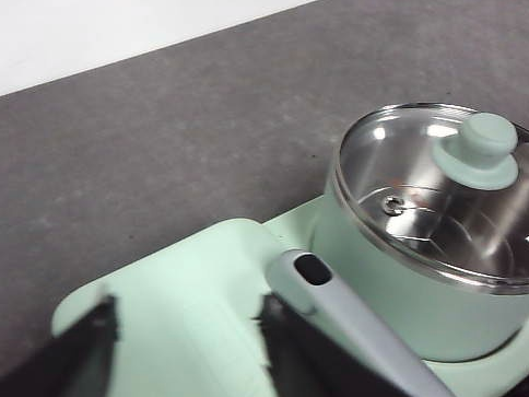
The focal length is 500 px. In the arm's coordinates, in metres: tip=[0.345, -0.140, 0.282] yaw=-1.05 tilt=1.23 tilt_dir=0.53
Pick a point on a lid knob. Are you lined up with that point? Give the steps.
Lid knob: at (475, 158)
Going straight down, the gripper lands: below the image
Gap right in the image ≈ 0.164 m
Gap up in the image ≈ 0.151 m
Image right, in the arm's axes = (cos(yaw), sin(yaw)) = (cos(-1.05), sin(-1.05)) = (0.498, -0.867)
Image up, in the arm's axes = (-sin(yaw), cos(yaw)) = (0.867, 0.498)
Move = gap right × image right + gap up × image up = 0.164 × (0.498, -0.867) + 0.151 × (0.867, 0.498) = (0.213, -0.067) m
New position = tip + move = (0.345, -0.140) + (0.213, -0.067) = (0.558, -0.207) m
Length of the move = √(0.213² + (-0.067)²) = 0.223 m
Lined up (within 0.02 m)? 0.223 ≥ 0.02, so no
